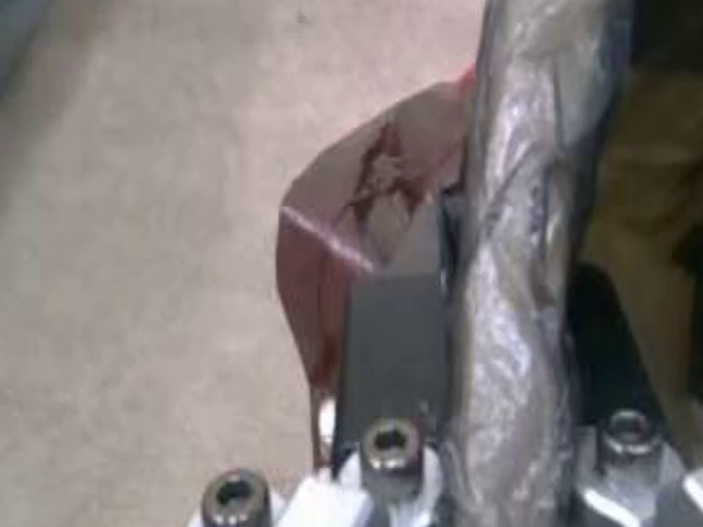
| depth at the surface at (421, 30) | 94.3 cm |
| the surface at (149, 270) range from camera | 69.1 cm |
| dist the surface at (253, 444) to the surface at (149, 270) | 17.6 cm |
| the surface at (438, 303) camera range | 12.6 cm |
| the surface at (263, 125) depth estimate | 82.0 cm |
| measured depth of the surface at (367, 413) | 11.2 cm |
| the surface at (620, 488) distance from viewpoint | 9.9 cm |
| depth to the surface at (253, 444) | 57.9 cm |
